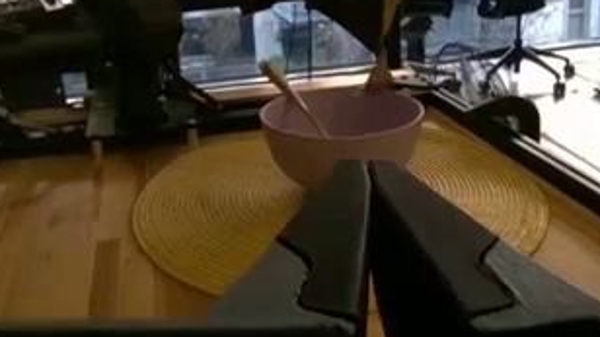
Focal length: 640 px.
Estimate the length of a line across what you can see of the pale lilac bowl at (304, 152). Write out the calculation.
Real size: about 14.5 cm
Edges: (269, 149), (423, 111)
Size in pixels = sqrt((423 - 269)^2 + (149 - 111)^2) = 159 px
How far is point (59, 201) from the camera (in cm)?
59.0
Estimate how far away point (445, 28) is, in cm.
350.3
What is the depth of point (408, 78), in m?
0.880
